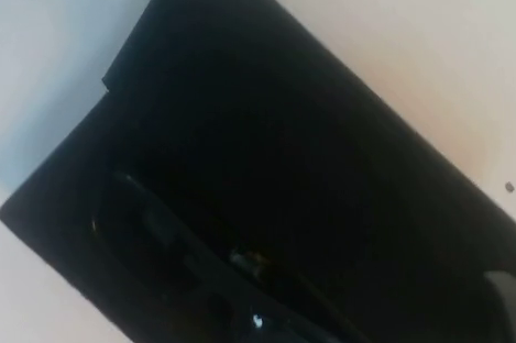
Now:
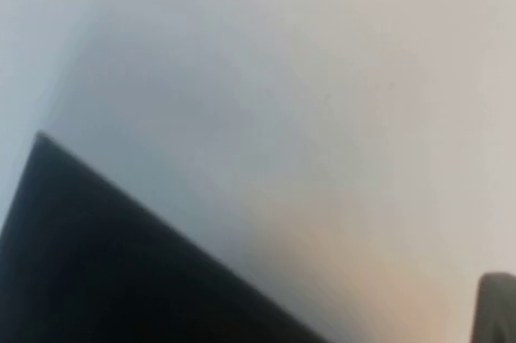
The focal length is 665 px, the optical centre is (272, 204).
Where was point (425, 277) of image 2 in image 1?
[476, 131]
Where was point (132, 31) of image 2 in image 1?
out of view
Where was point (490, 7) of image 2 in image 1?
out of view
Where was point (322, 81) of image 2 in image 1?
out of view
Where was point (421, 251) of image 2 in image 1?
[478, 108]
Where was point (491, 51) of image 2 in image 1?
out of view
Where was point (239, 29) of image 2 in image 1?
out of view
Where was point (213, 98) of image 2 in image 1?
out of view
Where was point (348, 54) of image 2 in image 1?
out of view
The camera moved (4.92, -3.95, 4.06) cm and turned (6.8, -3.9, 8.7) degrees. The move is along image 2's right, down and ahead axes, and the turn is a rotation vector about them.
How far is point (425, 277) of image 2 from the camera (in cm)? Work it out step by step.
Match in image 1: (476, 131)
Lens distortion: small
With the camera's turn undone = (476, 131) rotated by (-6.8, 3.9, -8.7) degrees = (517, 175)
Shift in y = 175 − 277 = -102 px
Pixels from centre = 175 − 204 = -29 px
Depth = (focal length × move down − pixels from centre × move ahead) ÷ shift = (665 × (-3.95) − (-29) × 4.06) ÷ (-102) = (-2626.75 − (-117.74)) ÷ (-102) = -2509.01 ÷ (-102) = 24.6 cm
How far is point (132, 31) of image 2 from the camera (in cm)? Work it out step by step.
Match in image 1: out of view, so can't triangulate
Depth ≈ 28.0 cm
